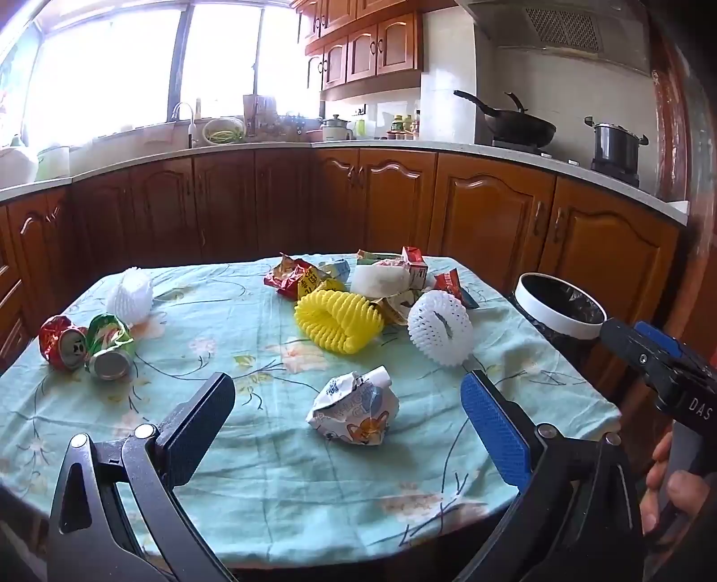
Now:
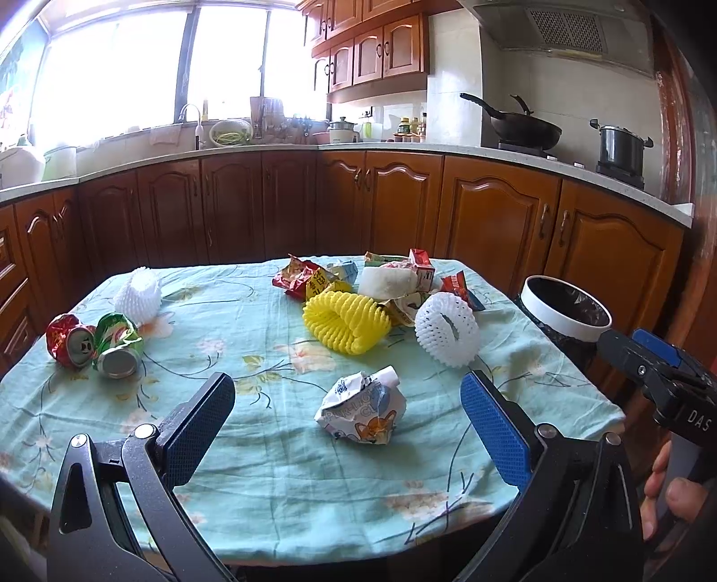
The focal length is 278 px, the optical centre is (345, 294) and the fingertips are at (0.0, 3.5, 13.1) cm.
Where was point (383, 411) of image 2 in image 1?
[376, 411]
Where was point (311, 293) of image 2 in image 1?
[302, 291]
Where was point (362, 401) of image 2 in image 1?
[354, 402]
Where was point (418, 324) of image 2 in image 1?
[411, 323]
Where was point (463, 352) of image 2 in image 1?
[456, 351]
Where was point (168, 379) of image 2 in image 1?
[160, 381]
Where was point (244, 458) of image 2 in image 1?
[236, 460]
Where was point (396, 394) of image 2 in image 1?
[388, 395]
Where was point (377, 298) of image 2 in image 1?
[370, 296]
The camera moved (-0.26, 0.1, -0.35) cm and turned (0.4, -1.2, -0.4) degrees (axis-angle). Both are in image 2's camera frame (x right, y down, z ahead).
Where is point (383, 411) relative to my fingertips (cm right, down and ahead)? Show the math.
Match in image 1: (376, 411)
Lens distortion: small
Corrected for the turn = (376, 411) rotated by (-0.4, 1.2, 0.4) degrees = (381, 414)
Disparity in y = 414 − 411 = 3 px, too small to triangulate
Depth ≈ 19.3 cm
Right of the camera ≈ 2.9 cm
Down from the camera ≈ 8.7 cm
Offset = (right, down, depth) − fingertips = (2.9, 8.7, 19.3) − (0.0, 3.5, 13.1) = (2.9, 5.2, 6.2) cm
If I closed now, would that point be between the fingertips? no
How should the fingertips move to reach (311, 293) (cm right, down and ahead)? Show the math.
Match in image 1: (302, 291)
Lens distortion: small
Corrected for the turn = (302, 291) rotated by (-0.4, 1.2, 0.4) degrees = (308, 293)
Disparity in x = 308 − 311 = -3 px, too small to triangulate
Depth ≈ 38.7 cm
Right of the camera = (x − centre x) × depth / focal length = (311 − 345) × 38.7 / 278 = -4.7 cm
Down from the camera = (y − centre y) × depth / focal length = (293 − 294) × 38.7 / 278 = -0.1 cm
Offset = (right, down, depth) − fingertips = (-4.7, -0.1, 38.7) − (0.0, 3.5, 13.1) = (-4.7, -3.6, 25.6) cm
If I closed now, would that point be between the fingertips? no
